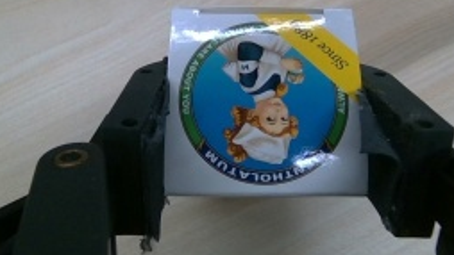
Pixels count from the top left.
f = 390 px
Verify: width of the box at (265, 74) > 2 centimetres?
Yes

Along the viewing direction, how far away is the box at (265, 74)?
79 millimetres

